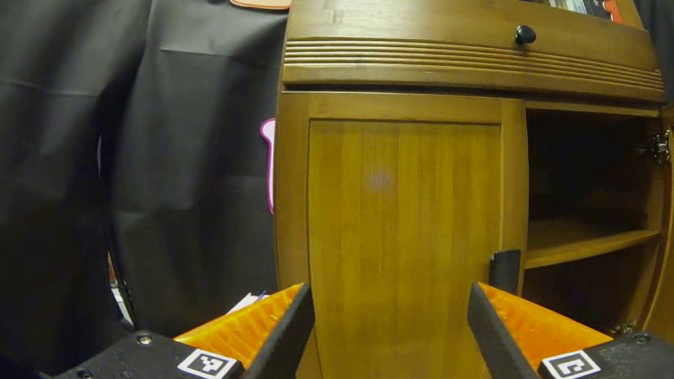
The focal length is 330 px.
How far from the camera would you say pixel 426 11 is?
0.978 ft

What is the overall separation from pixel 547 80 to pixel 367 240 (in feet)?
0.938

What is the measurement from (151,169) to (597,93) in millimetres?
723

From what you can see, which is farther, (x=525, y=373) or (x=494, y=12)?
(x=494, y=12)

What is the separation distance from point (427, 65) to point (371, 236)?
0.207 metres

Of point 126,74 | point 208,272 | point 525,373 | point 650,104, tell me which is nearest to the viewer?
point 525,373

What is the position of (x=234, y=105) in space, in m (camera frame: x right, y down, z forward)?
(-0.223, -0.193, 0.636)

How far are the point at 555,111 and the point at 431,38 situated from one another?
7.19 inches

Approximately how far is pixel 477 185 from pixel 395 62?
6.60 inches

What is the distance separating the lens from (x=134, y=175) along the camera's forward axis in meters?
0.511

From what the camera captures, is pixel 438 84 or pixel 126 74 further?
pixel 126 74

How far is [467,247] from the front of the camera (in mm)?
308

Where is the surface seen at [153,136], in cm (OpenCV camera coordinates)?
(-35.4, -9.7, 53.4)

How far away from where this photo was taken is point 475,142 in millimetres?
298

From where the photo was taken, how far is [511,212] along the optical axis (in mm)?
301

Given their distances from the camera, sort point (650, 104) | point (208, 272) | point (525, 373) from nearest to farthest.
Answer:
point (525, 373)
point (650, 104)
point (208, 272)

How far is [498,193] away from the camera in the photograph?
30.2cm

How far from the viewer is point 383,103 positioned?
0.982 feet

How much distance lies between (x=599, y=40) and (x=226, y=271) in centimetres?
83.7

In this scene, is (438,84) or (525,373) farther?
(438,84)

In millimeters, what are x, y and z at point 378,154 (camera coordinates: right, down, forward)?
(39, -38, 306)

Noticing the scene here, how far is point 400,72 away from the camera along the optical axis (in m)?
0.297

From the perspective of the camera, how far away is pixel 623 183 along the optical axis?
1.289 feet
